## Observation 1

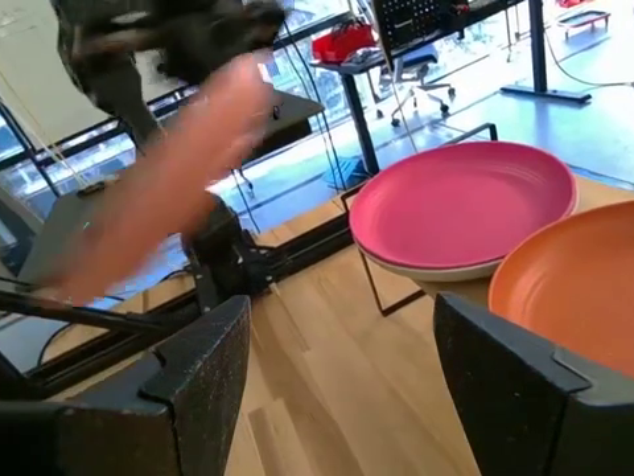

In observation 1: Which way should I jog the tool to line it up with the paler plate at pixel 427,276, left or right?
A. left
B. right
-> B. right
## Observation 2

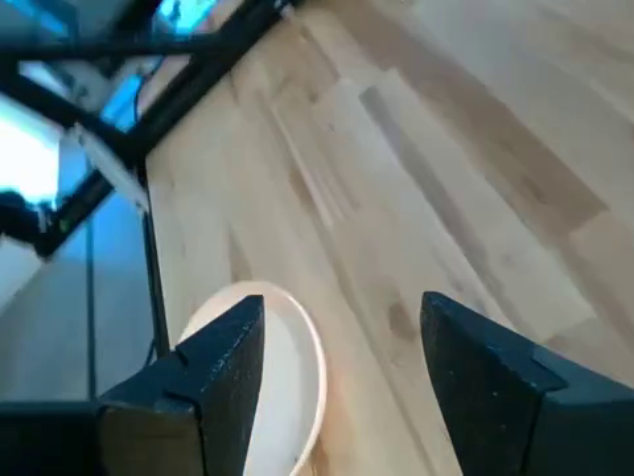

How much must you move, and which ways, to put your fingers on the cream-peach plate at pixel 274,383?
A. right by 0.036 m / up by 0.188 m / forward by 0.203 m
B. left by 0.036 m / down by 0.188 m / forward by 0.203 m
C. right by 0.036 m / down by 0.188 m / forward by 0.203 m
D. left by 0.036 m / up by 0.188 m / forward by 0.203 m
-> B. left by 0.036 m / down by 0.188 m / forward by 0.203 m
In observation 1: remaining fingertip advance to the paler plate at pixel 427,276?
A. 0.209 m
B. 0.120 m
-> A. 0.209 m
